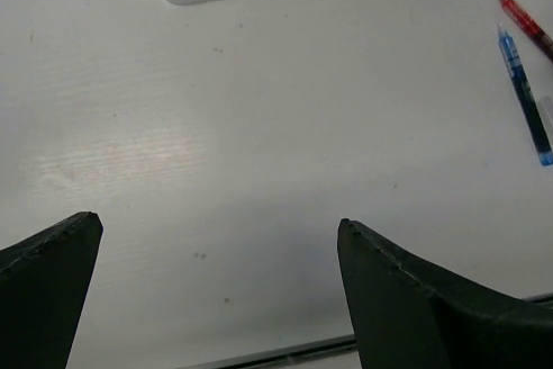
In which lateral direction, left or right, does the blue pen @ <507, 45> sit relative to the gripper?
right

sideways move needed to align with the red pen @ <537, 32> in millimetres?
right 252

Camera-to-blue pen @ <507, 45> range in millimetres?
359

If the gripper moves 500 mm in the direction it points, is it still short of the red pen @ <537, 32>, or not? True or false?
False

